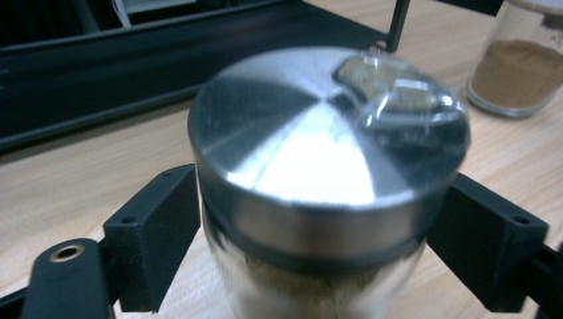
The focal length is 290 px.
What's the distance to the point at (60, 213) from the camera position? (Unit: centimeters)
That's 12.6 cm.

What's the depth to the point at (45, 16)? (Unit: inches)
It's about 63.5 in away.

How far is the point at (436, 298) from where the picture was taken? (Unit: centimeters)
10.9 cm from the camera.

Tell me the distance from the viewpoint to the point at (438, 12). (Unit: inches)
Close to 14.5 in.

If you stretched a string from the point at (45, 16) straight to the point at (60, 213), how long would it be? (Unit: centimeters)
About 210.3 cm apart.

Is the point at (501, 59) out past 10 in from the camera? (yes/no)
no

